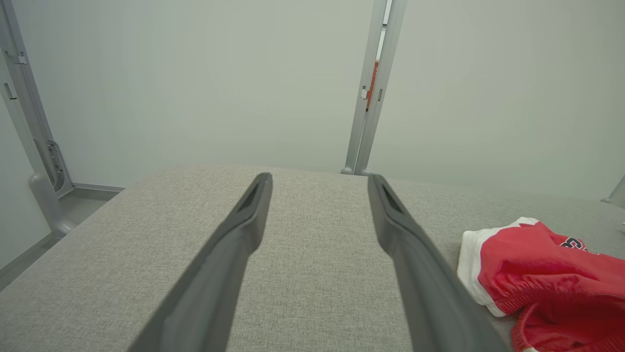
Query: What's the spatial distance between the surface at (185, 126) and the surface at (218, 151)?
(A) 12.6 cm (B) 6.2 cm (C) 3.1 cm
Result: A
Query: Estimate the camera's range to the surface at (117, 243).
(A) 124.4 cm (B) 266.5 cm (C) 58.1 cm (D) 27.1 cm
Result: D
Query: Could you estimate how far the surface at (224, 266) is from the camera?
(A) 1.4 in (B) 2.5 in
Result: B
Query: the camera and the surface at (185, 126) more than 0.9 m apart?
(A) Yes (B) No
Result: B
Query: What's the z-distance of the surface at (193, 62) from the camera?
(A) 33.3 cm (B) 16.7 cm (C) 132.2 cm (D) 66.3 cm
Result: D
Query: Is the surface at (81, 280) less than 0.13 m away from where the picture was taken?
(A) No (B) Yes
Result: A
